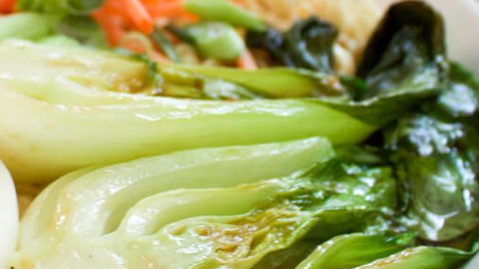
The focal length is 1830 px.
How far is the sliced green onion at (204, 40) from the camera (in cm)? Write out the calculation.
Edges: (172, 29), (245, 43)
Actual size ~ 2.1 cm
Size in the image = sqrt((245 - 172)**2 + (43 - 29)**2) = 74 px
Distance = focal length * actual size / size in the image = 1830 * 2.1 / 74 = 51.9 cm
